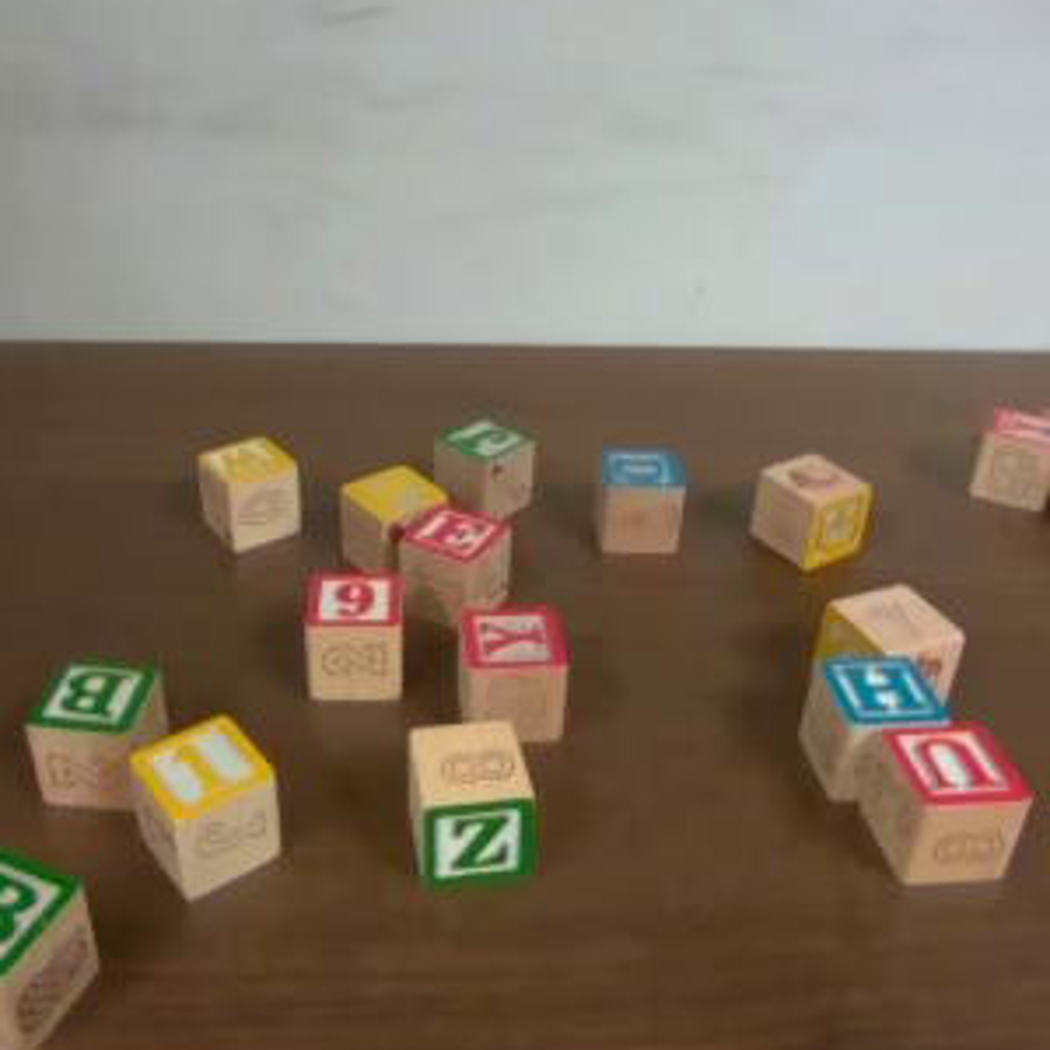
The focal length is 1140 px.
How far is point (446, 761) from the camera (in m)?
0.304
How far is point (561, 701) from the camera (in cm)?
34.9
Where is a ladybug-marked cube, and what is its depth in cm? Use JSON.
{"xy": [1, 953], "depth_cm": 25.1}
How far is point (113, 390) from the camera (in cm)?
57.7
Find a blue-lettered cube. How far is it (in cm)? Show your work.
Pixel: (873, 694)
Opposite edges: (806, 755), (915, 667)
Size in pixels = √((915 − 806)² + (755 − 667)²) = 140 px
Real size ≈ 4.2 cm
Distance from the camera = focal length × real size / size in pixels = 1140 × 4.2 / 140 = 34.2 cm
